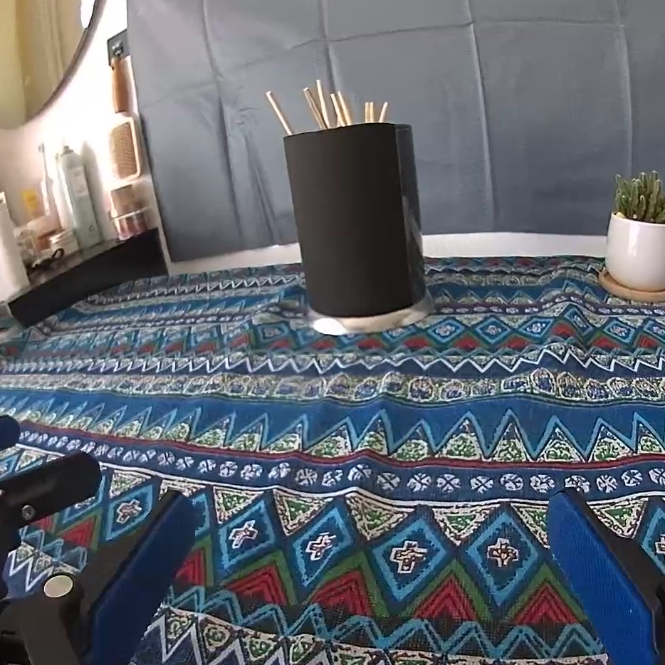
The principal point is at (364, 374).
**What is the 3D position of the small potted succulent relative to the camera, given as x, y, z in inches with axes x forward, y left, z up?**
(12.8, -10.1, 5.3)

